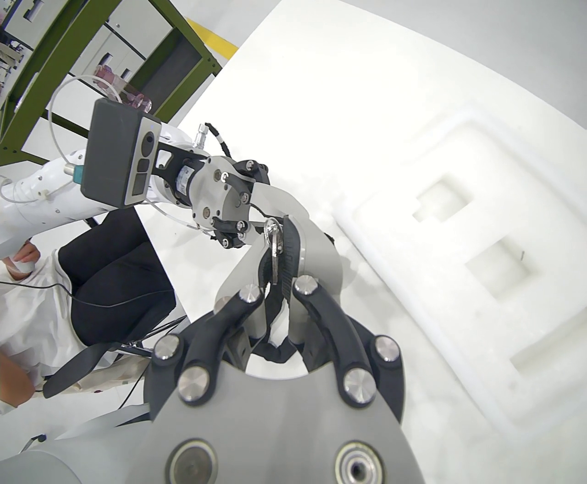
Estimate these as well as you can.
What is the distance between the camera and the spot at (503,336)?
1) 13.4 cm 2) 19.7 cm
2
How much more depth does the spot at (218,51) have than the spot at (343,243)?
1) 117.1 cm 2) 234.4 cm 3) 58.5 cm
1
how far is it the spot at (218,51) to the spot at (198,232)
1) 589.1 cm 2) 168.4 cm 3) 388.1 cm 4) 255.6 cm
2
